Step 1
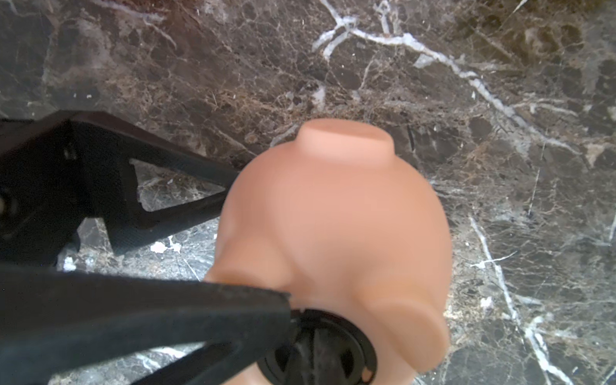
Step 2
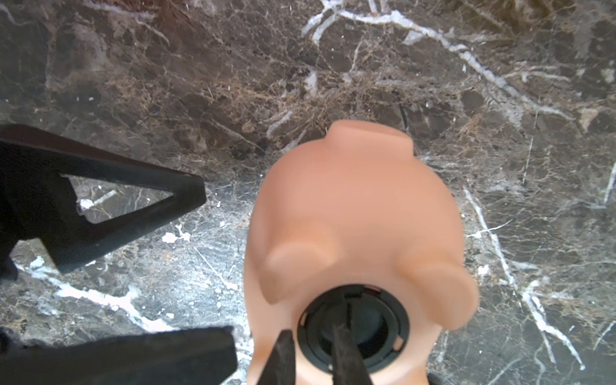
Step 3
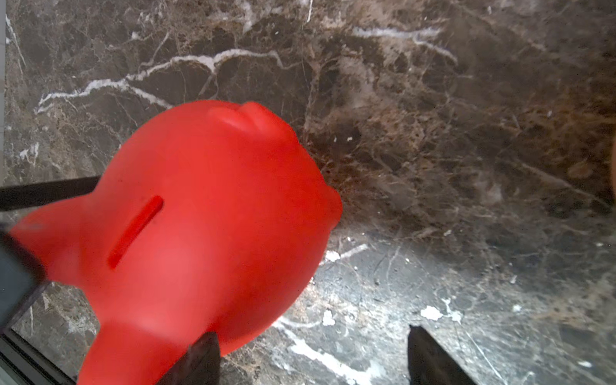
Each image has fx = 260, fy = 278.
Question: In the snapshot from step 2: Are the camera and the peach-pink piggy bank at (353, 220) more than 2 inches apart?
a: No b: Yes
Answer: b: Yes

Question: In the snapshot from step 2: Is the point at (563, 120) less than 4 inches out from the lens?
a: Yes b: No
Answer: b: No

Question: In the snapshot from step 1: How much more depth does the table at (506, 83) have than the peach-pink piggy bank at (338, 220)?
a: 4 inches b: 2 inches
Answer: a: 4 inches

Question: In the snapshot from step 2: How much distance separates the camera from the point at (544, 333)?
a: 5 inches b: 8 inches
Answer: b: 8 inches

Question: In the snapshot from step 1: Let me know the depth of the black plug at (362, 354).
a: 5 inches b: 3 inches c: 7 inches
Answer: b: 3 inches

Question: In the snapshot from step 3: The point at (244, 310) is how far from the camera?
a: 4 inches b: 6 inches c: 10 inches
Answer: a: 4 inches

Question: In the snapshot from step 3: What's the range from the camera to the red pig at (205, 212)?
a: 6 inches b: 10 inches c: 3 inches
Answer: c: 3 inches

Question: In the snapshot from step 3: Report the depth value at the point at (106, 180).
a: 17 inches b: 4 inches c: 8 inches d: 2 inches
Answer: b: 4 inches

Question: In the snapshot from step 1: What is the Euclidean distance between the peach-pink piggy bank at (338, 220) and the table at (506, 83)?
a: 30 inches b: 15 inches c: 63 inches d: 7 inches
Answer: d: 7 inches

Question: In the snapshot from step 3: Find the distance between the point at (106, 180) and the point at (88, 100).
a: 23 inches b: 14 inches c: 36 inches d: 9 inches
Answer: d: 9 inches

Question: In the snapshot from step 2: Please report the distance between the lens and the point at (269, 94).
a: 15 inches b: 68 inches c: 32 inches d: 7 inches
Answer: d: 7 inches

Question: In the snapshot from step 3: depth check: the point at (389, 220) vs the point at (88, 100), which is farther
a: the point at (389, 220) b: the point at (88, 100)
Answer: b: the point at (88, 100)

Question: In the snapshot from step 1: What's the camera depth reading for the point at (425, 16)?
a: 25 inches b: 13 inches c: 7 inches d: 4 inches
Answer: c: 7 inches

